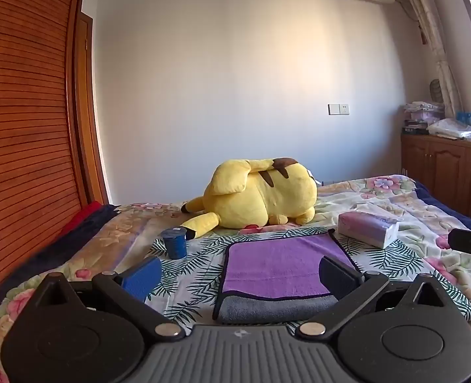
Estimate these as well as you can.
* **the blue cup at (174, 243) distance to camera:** 22.9 inches
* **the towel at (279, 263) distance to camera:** 20.6 inches
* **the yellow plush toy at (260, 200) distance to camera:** 30.9 inches
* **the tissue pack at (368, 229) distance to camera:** 21.4 inches
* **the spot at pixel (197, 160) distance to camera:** 71.7 inches
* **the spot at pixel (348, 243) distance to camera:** 22.5 inches
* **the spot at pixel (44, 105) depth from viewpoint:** 24.9 inches
